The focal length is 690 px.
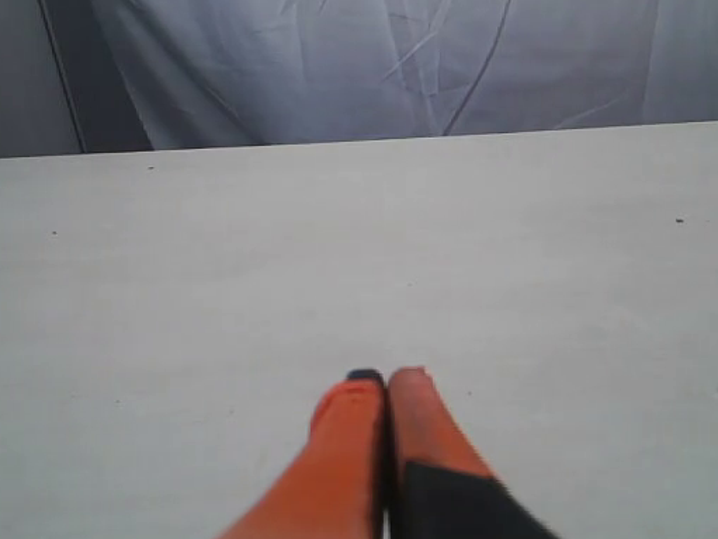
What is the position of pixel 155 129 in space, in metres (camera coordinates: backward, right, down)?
(-0.916, -0.268, -0.185)

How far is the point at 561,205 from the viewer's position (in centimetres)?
55.8

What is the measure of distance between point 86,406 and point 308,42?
1.730 feet

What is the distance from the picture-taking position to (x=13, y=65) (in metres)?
0.831

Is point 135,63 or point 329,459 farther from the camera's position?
point 135,63

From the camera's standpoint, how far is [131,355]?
1.392 ft

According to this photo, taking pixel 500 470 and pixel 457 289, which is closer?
pixel 500 470

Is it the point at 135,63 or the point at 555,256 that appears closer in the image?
the point at 555,256

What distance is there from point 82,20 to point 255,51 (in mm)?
219

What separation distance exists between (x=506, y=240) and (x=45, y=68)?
0.659m

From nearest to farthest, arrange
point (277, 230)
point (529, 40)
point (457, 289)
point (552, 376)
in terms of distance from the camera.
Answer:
point (552, 376) → point (457, 289) → point (277, 230) → point (529, 40)

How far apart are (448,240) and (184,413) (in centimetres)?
23.4

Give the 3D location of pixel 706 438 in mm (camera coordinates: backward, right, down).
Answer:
(-347, 173, 84)

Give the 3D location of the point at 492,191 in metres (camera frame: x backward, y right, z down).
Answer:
(-0.584, 0.114, -0.067)

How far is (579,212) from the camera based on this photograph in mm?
548

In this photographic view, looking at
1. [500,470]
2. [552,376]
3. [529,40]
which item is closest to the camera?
[500,470]

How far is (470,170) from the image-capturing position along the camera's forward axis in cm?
62.0

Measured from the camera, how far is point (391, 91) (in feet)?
2.674

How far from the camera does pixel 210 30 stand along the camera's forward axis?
791 millimetres

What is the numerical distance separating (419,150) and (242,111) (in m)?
0.292

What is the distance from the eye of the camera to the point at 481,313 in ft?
1.448

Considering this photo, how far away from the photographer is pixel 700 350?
1.321 ft

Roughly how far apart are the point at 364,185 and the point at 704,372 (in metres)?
0.316
